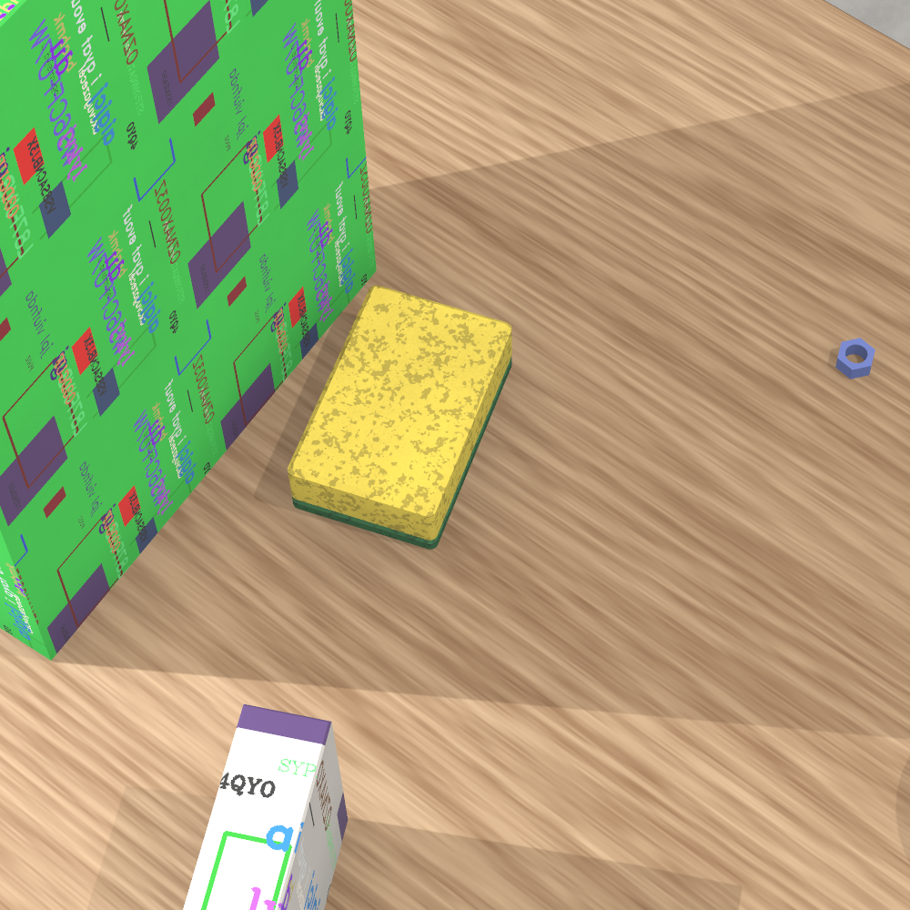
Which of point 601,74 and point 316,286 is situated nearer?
point 316,286

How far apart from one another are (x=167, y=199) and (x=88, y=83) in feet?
0.265

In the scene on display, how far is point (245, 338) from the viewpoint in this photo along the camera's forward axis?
0.859 meters

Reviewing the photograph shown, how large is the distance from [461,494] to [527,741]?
0.330 feet

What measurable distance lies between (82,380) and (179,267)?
5.1 centimetres

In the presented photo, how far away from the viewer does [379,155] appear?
37.91 inches

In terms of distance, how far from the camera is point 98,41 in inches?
26.55

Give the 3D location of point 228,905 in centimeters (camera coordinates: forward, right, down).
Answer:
(71.9, -6.7, 13.4)

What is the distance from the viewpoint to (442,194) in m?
0.952

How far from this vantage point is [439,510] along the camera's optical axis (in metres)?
0.857

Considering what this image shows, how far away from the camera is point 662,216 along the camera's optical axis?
945 millimetres

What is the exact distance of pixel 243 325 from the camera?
85.2 centimetres

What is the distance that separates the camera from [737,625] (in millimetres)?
854

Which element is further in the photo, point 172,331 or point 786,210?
point 786,210

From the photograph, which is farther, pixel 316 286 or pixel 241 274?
pixel 316 286

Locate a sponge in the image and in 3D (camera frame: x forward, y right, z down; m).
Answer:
(401,417), at (0.869, -0.019, -0.014)

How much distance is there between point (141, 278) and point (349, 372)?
0.426 ft

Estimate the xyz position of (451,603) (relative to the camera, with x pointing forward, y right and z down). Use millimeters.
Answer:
(861, -1, 53)
